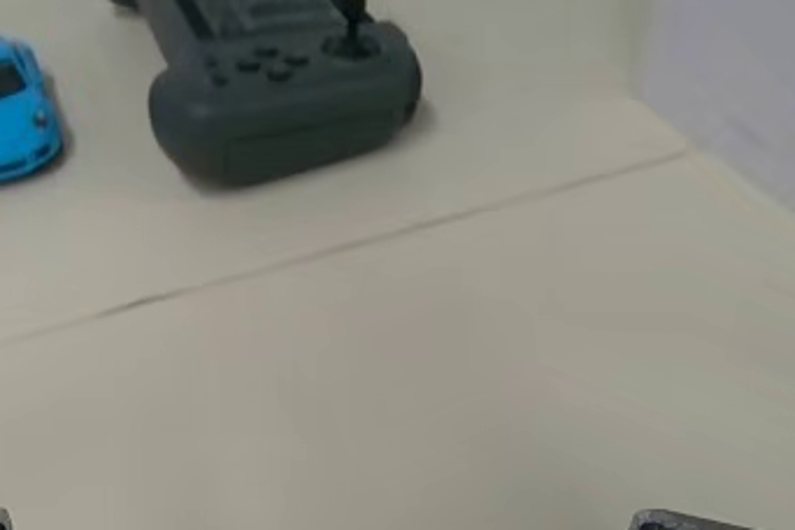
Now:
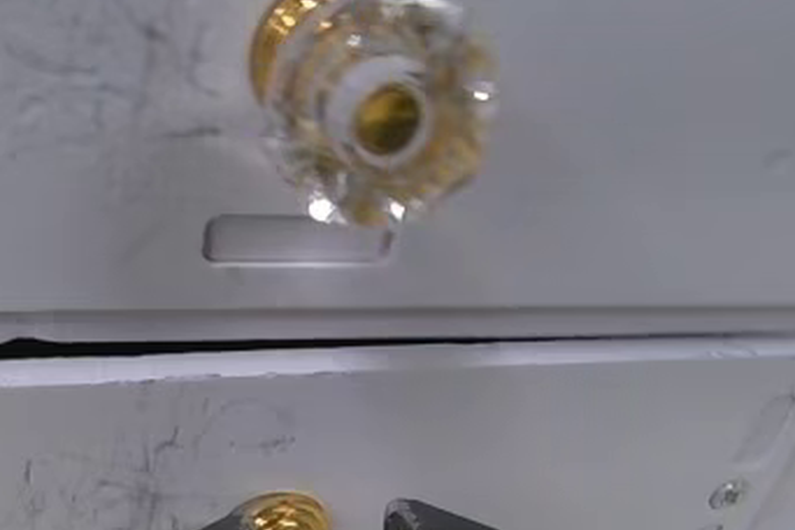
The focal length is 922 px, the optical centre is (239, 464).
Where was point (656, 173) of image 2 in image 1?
out of view
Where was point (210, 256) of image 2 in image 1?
out of view
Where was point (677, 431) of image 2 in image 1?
out of view
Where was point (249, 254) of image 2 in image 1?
out of view
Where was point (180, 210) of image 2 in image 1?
out of view
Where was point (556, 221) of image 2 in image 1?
out of view
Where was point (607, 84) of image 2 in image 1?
out of view
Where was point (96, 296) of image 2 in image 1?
out of view
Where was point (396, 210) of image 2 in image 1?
out of view
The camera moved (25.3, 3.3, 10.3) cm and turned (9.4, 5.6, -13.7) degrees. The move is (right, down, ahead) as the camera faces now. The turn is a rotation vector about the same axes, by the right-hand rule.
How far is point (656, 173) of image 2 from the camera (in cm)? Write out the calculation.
In image 1: out of view, so can't triangulate
Depth ≈ 9.1 cm
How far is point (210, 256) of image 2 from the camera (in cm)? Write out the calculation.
In image 1: out of view, so can't triangulate
Depth ≈ 8.6 cm
